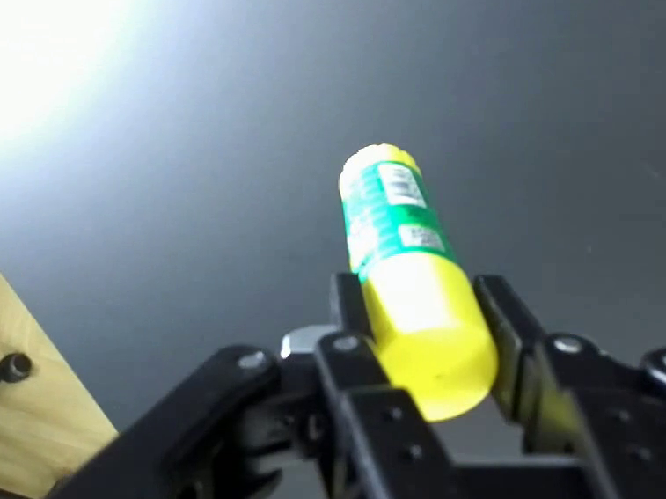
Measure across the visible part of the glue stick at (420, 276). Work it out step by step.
True size ~ 2.5 cm
Edges: (365, 300), (456, 262)
Size in the image = sqrt((456 - 365)**2 + (300 - 262)**2) = 99 px
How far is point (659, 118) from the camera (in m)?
0.287
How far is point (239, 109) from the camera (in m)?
0.309
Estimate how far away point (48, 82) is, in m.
0.314
